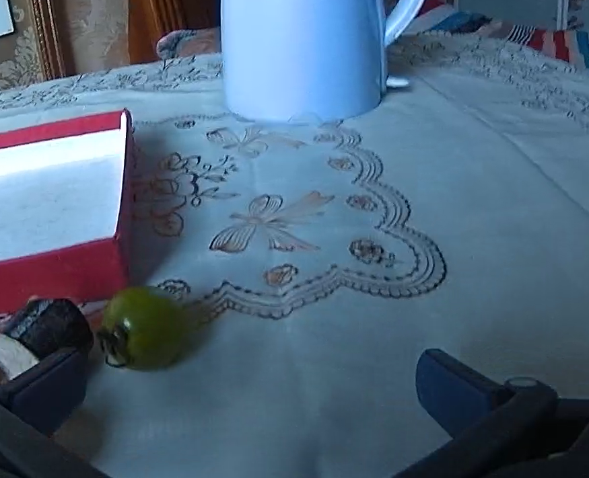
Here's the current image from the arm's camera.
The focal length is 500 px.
deeper of the spot at pixel <392, 326> and the spot at pixel <472, 9>:
the spot at pixel <472, 9>
deeper of the spot at pixel <217, 46> and the green fruit at <142, 327>:
the spot at pixel <217, 46>
deeper of the spot at pixel <177, 231> and the spot at pixel <51, 142>:
the spot at pixel <51, 142>
deeper of the spot at pixel <350, 250> and the spot at pixel <23, 331>:
the spot at pixel <350, 250>
d(the green fruit at <142, 327>, the spot at pixel <23, 331>):
46 mm
